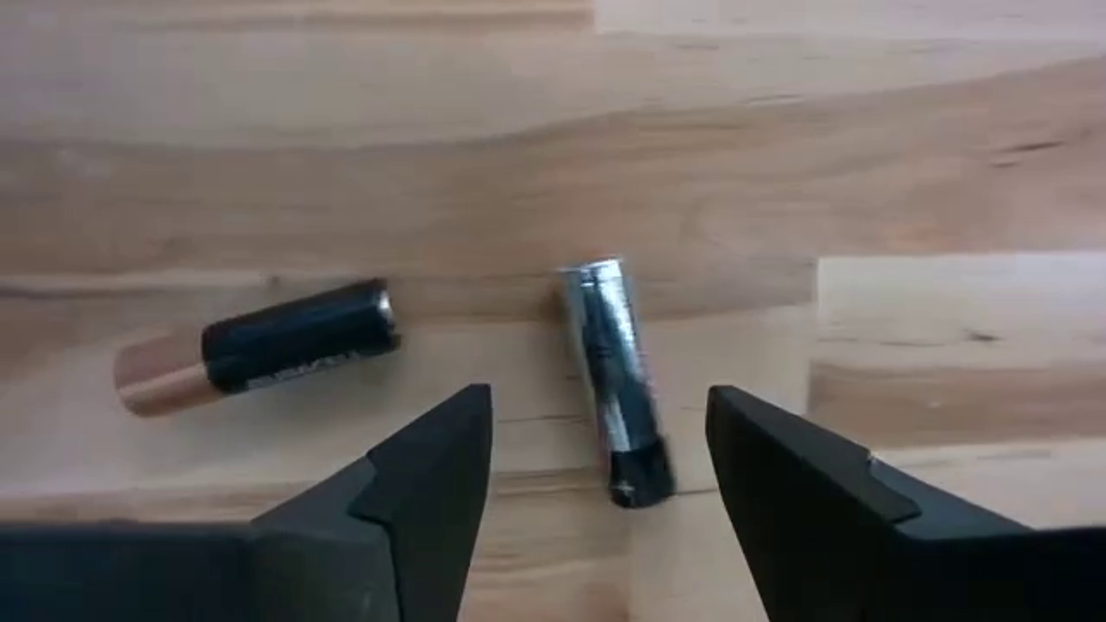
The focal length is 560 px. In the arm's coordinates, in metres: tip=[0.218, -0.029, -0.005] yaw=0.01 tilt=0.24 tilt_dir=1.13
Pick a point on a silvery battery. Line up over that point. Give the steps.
Silvery battery: pixel (617, 375)
Going straight down, the gripper lands at: (608, 413)
Gap right in the picture ≈ 0.001 m
Gap up in the picture ≈ 0.008 m
Picture right, in the arm's axes = (cos(yaw), sin(yaw)) = (cos(0.01), sin(0.01)) = (1.000, 0.010)
Picture up, in the arm's axes = (-sin(yaw), cos(yaw)) = (-0.010, 1.000)
Move = gap right * picture right + gap up * picture up = 0.001 * (1.000, 0.010) + 0.008 * (-0.010, 1.000) = (0.001, 0.008) m
New position = tip + move = (0.218, -0.029) + (0.001, 0.008) = (0.219, -0.021) m
Length of the move = sqrt(0.001^2 + 0.008^2) = 0.008 m
Lined up before moving (within 0.02 m)? 0.008 < 0.02, so yes
